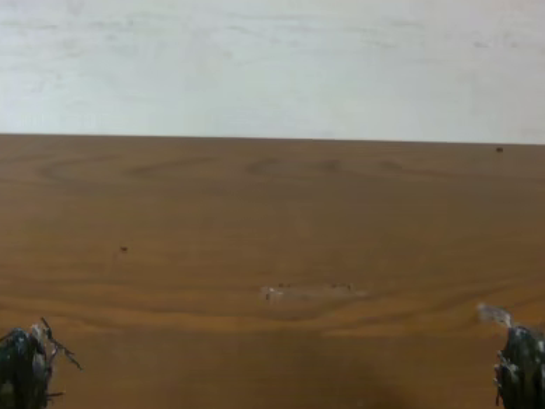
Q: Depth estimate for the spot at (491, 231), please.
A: ~445 millimeters
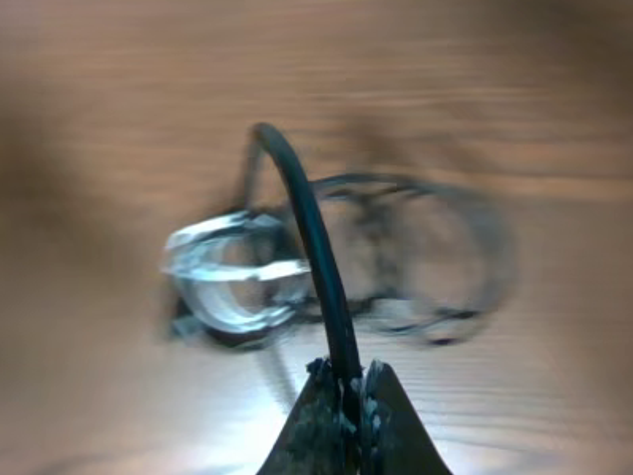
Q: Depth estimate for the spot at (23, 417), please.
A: ~421 millimeters
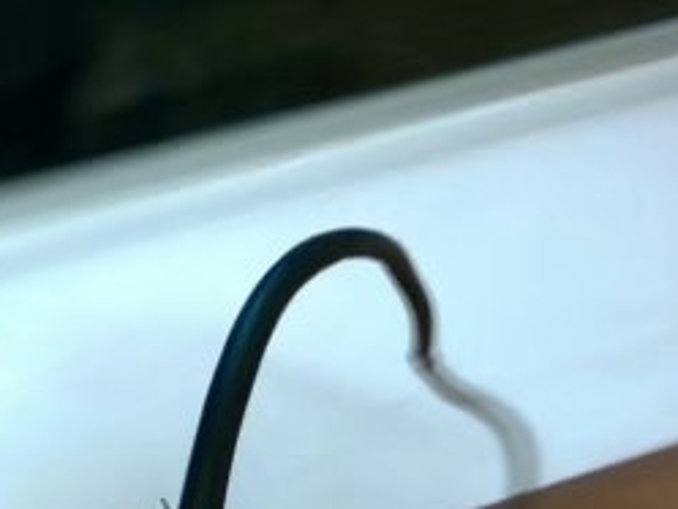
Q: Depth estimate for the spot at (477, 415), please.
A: ~720 millimeters
